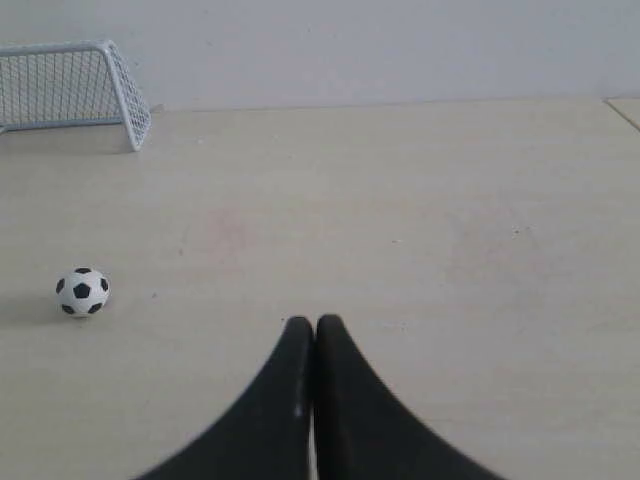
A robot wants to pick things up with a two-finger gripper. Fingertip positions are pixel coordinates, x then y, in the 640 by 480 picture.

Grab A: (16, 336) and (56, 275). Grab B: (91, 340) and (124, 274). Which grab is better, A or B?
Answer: B

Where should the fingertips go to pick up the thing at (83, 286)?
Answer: [[68, 338], [109, 276]]

